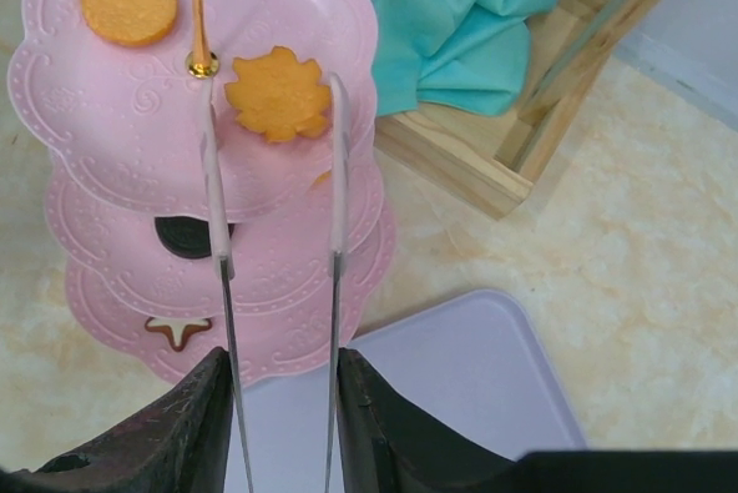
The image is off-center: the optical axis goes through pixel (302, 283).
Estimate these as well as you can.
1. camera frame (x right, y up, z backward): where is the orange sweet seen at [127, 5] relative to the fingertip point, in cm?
(-7.3, 14.2, -8.6)
